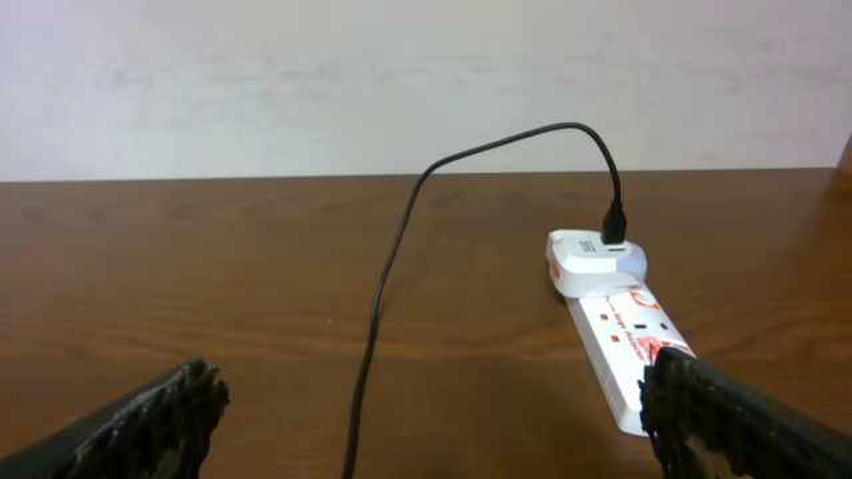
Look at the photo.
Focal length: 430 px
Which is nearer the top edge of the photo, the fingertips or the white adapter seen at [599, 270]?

The white adapter seen at [599, 270]

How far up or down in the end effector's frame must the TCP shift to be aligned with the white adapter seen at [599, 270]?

3.4 in down

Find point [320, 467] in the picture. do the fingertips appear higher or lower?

Higher

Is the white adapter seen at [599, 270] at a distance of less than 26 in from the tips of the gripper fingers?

Yes

